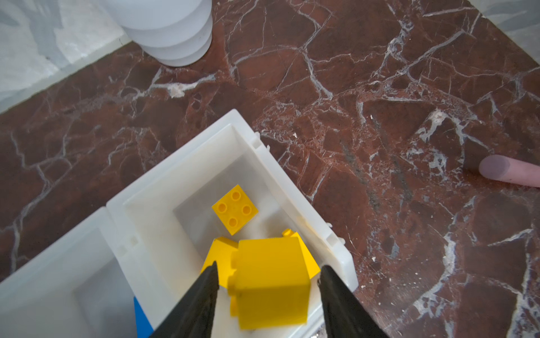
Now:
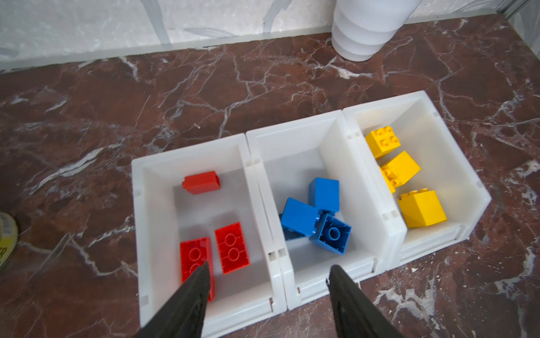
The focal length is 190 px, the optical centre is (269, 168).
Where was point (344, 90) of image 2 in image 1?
[181, 116]
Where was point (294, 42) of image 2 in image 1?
[97, 71]
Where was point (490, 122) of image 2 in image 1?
[377, 78]
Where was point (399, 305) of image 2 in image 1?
out of view
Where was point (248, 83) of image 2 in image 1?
[41, 166]
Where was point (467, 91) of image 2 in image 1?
[342, 45]
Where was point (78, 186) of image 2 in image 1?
out of view
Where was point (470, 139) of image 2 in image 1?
[357, 115]
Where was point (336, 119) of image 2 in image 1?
[98, 227]
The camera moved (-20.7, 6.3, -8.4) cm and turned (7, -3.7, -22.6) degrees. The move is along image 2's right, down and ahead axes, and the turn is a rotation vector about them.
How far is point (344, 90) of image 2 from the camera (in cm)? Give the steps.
In image 1: (181, 116)
Lens distortion: small
With the camera's turn undone = (181, 116) rotated by (-7, 3.7, 22.6) degrees = (218, 115)
Parallax in x = 218 - 344 = -126 px
Pixels from centre = 218 - 269 = -51 px
Depth = (focal length × move right - pixels from centre × move ahead) / parallax = (190 × (-20.7) - (-51) × (-8.4)) / (-126) = (-3933 - 428.4) / (-126) = -4361.4 / (-126) = 34.6 cm
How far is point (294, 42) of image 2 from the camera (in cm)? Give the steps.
In image 1: (97, 71)
Lens distortion: small, but non-square pixels can throw off triangulation
Estimated depth ≈ 37.2 cm
